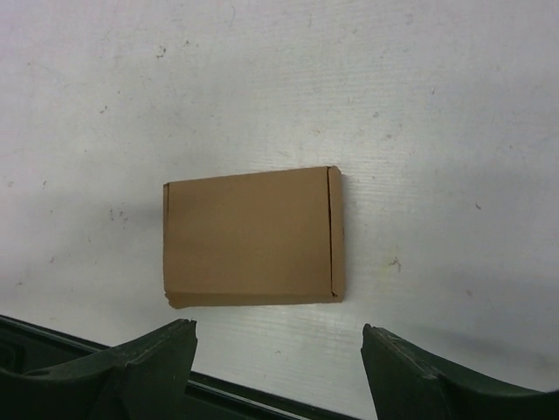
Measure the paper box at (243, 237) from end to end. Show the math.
Physical span ≈ 12.7 cm
Edges: (163, 241), (344, 233)
Span in the image = √((344 − 163)² + (241 − 233)²) = 181 px
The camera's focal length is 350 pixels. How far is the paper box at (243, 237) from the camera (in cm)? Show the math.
Depth = focal length × physical span / span in the image = 350 × 12.7 / 181 = 24.6 cm
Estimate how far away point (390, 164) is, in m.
0.225
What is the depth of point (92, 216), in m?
0.314
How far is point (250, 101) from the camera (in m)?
0.264
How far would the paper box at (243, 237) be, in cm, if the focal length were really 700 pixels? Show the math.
Depth = focal length × physical span / span in the image = 700 × 12.7 / 181 = 49.1 cm
